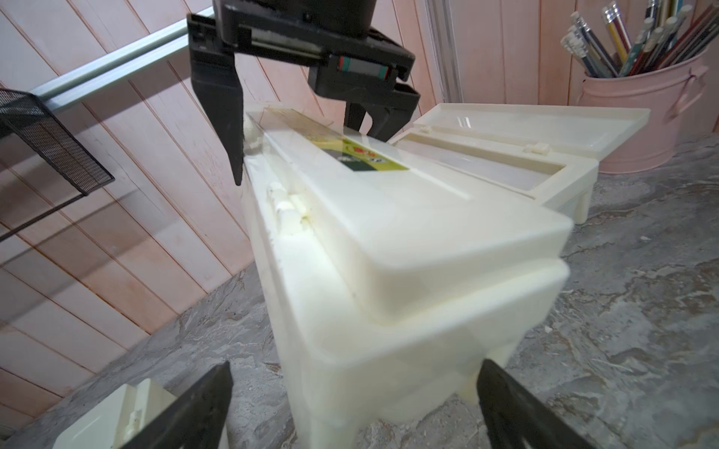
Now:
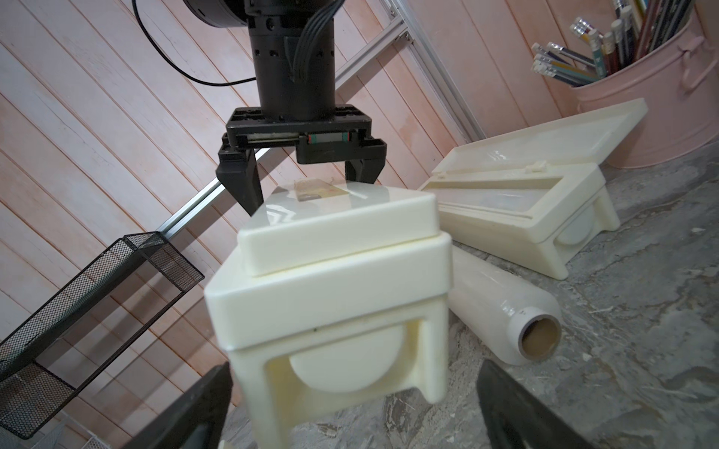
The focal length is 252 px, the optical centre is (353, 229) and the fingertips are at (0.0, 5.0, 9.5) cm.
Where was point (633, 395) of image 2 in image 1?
[584, 365]
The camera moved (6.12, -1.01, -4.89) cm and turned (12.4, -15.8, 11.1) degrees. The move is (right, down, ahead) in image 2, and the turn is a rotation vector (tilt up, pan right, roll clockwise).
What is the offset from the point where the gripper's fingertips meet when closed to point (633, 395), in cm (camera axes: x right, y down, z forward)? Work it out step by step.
Same point in image 1: (584, 365)
Lens distortion: small
Corrected for the turn = (584, 365) rotated by (-12.4, 15.8, -11.1) degrees = (888, 445)
Disparity in x = 888 - 633 = 255 px
Pixels from centre = 888 - 353 = 535 px
Depth = (focal length * move right - pixels from centre * move ahead) / disparity = (252 * 6.12 - 535 * (-4.89)) / 255 = (1542.24 - (-2616.15)) / 255 = 4158.39 / 255 = 16.3 cm
Right of the camera ≈ 18.2 cm
Down from the camera ≈ 10.1 cm
Offset = (right, down, depth) - fingertips = (18.2, 10.1, 16.3) - (0.0, 5.0, 9.5) = (18.2, 5.1, 6.8) cm
Between the fingers? no
